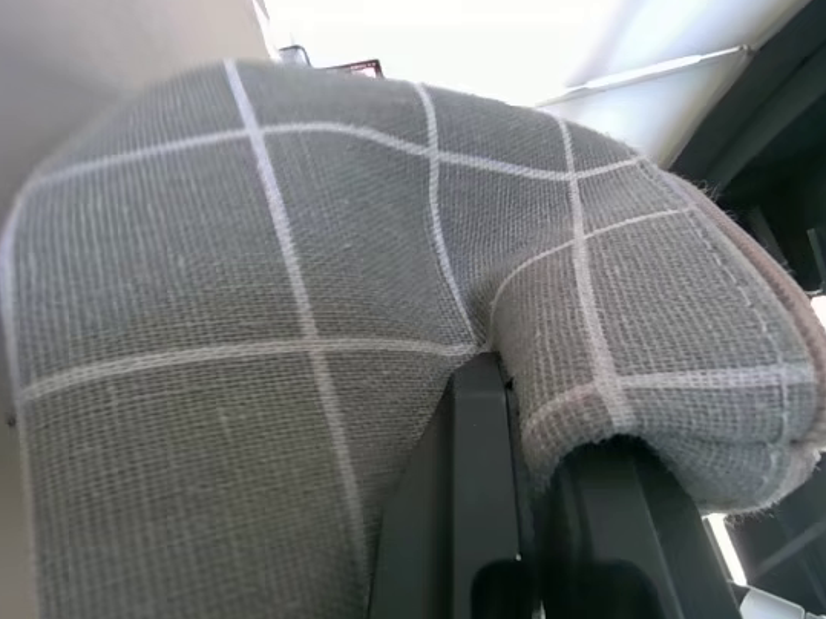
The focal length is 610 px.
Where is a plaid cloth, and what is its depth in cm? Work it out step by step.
Location: (279, 343)
Endpoints: (14, 407), (811, 312)
Apparent span = sqrt((811 - 14)^2 + (407 - 312)^2) = 803 px
Real span: about 10.0 cm
Depth = focal length * real span / apparent span = 610 * 10.0 / 803 = 7.6 cm
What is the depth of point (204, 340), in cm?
7.7
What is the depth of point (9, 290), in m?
0.077
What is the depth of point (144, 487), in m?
0.069
